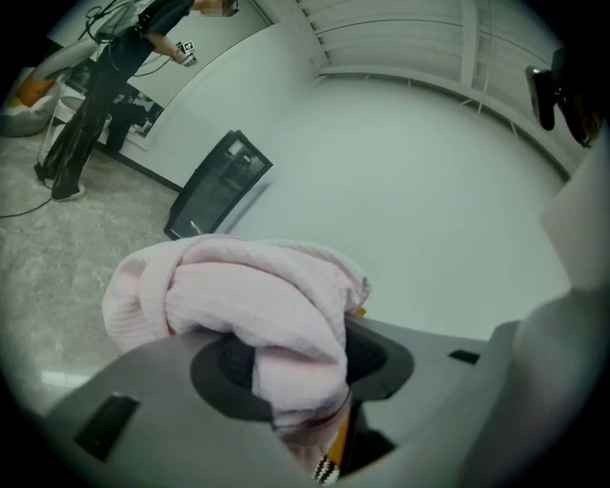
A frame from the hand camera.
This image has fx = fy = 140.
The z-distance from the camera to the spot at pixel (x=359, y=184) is 830 mm.
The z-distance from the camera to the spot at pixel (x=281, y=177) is 1131 mm.
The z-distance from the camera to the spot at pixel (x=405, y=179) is 710 mm.
